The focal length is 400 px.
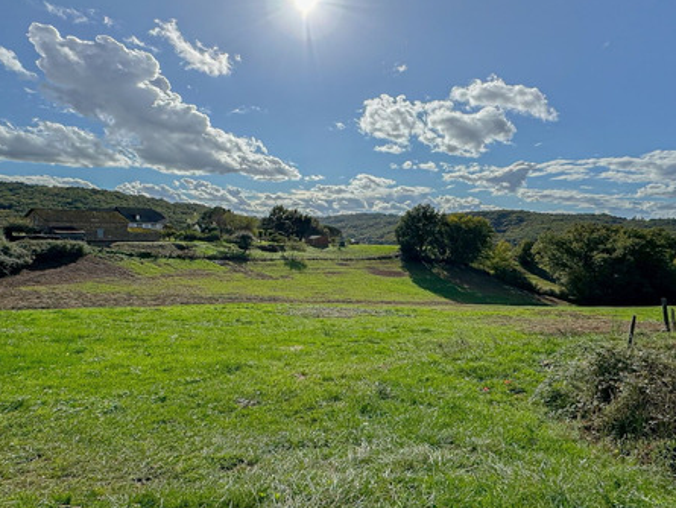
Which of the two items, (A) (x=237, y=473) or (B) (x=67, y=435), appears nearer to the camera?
(A) (x=237, y=473)

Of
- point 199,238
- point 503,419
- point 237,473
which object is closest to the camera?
point 237,473

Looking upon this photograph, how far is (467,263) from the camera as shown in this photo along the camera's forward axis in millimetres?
63473

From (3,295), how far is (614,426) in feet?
96.5

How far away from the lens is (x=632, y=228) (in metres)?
53.5

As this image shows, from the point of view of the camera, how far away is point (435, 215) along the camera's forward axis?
64764mm

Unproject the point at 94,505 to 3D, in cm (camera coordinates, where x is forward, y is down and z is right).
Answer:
(430, 273, -262)

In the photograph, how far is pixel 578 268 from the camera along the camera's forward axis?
5112cm

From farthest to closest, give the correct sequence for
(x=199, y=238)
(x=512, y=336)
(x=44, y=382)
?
(x=199, y=238) → (x=512, y=336) → (x=44, y=382)

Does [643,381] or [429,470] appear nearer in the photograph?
[429,470]

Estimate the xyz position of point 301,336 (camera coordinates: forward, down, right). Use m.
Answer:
(14.68, 3.11, -1.31)

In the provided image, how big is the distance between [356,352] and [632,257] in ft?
167

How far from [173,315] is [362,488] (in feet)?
51.8

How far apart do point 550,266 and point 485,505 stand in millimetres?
58187

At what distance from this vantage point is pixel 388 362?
11.2 meters

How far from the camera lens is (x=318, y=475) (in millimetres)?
4896

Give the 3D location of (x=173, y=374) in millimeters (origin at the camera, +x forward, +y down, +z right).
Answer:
(9465, 2893, -3860)

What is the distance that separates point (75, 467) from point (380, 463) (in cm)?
405

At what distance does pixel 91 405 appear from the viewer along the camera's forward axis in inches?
295

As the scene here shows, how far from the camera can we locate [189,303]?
25.9 meters

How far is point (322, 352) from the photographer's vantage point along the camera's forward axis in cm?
1238

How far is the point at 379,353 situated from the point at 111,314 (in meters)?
12.7

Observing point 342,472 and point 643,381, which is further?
point 643,381
